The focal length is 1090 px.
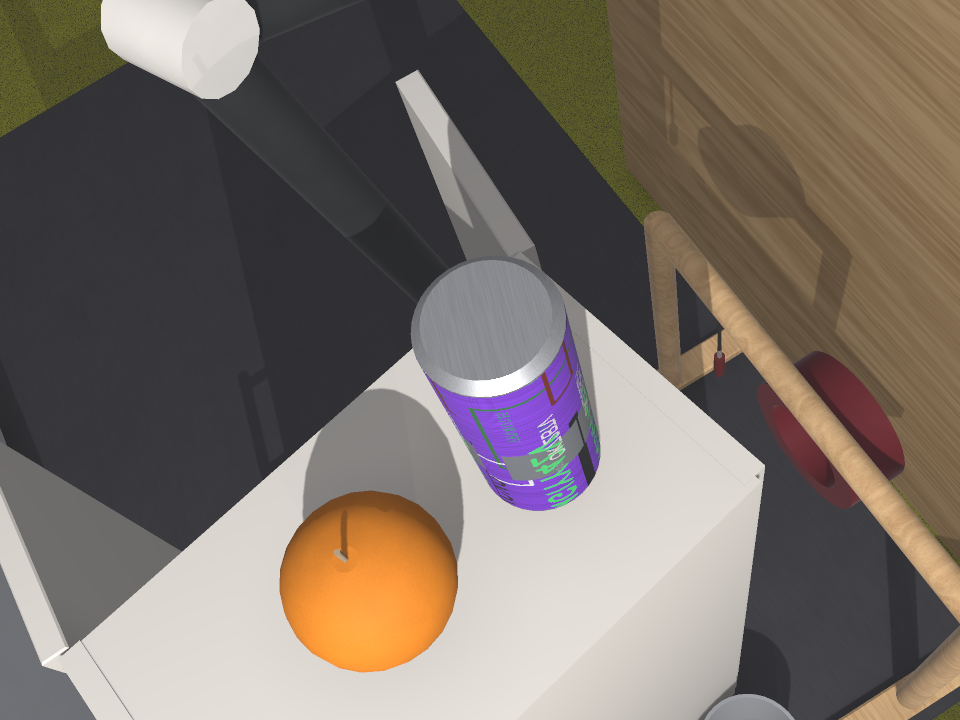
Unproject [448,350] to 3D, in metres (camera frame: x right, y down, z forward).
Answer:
(-0.010, -0.003, 0.360)

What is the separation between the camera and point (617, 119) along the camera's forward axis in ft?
7.98

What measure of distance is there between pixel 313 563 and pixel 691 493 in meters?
0.16

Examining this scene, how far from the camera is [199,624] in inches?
18.84

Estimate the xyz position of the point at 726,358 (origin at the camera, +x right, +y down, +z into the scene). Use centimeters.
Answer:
(25.6, -0.2, 113.2)

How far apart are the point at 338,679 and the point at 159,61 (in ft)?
1.05

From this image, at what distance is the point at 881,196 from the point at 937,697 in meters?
0.70

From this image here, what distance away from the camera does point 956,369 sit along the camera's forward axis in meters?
1.50

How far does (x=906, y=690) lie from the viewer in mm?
918

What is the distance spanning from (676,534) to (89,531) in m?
0.34

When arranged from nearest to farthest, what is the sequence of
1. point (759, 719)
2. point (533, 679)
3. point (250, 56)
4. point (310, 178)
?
point (533, 679) < point (250, 56) < point (310, 178) < point (759, 719)

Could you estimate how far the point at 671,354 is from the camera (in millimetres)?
1060

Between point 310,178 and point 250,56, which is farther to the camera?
point 310,178

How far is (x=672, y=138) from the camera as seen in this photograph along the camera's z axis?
6.592ft

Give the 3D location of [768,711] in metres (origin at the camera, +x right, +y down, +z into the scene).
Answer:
(0.246, 0.300, 0.929)

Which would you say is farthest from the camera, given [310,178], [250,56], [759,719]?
[759,719]

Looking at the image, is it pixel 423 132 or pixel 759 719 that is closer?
pixel 423 132

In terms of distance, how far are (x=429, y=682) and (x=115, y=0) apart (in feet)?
1.23

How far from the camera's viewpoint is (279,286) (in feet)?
4.23

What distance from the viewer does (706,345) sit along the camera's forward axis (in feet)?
3.74

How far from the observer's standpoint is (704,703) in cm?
88.0

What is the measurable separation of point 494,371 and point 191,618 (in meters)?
0.21

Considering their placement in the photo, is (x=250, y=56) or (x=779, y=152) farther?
(x=779, y=152)
